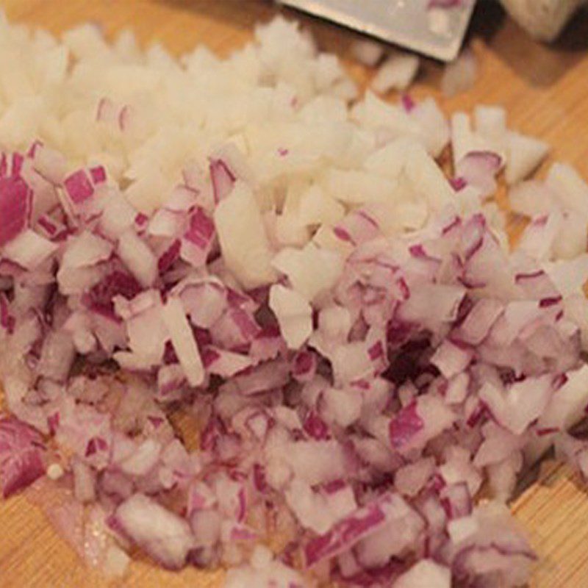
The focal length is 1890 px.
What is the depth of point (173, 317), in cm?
30.5
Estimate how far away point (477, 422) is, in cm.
30.2
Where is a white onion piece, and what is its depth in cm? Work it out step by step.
Position in the image: (244, 238)
Opposite edges: (235, 184), (256, 287)
Apparent size = √((256 - 235)² + (287 - 184)²) = 105 px
Real size ≈ 1.7 cm
Depth = focal length × real size / apparent size = 1890 × 1.7 / 105 = 30.6 cm
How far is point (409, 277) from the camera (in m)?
0.304
